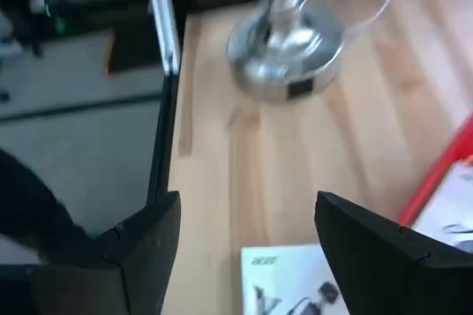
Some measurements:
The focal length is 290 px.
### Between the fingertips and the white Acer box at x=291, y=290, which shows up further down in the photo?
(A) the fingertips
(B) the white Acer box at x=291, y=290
(B) the white Acer box at x=291, y=290

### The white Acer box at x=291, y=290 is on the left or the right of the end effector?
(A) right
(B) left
(A) right

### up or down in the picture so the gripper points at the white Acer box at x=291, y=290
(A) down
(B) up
(A) down

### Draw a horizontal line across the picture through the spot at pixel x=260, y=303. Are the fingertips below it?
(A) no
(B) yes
(A) no

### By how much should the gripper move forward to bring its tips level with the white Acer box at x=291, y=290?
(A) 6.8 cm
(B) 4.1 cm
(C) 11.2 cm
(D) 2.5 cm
(A) 6.8 cm

